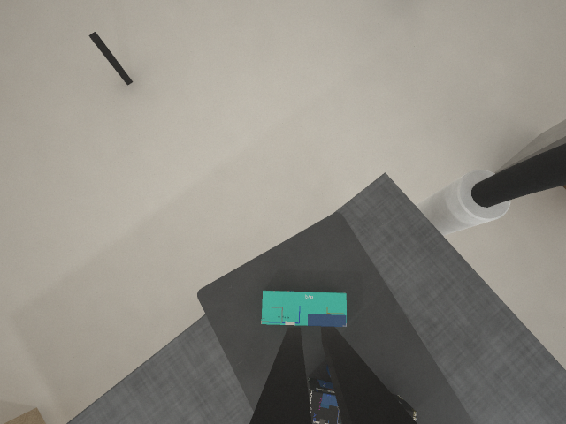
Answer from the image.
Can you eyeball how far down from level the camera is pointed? 77 deg
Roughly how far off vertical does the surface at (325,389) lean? 0 deg
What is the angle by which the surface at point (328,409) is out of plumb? 90 deg
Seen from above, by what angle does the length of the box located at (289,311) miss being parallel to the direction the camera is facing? 87 deg
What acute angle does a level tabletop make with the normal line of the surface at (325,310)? 90 deg
